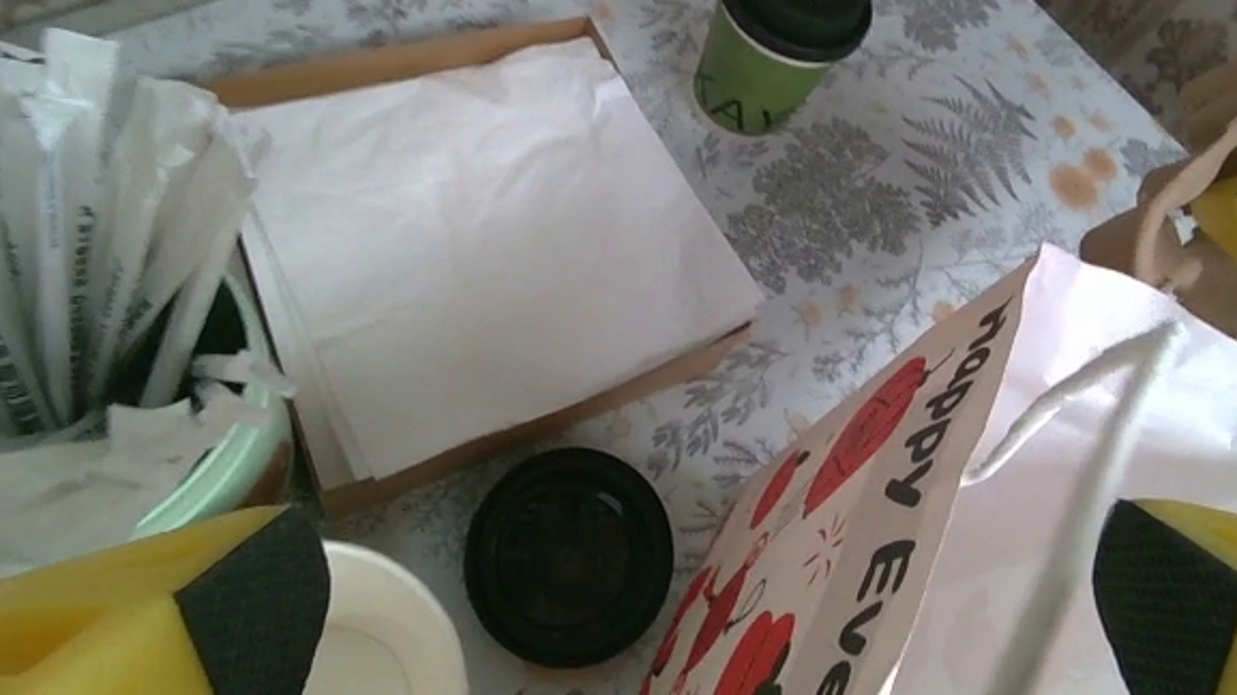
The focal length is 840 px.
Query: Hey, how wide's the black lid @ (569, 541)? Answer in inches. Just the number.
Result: 3.5
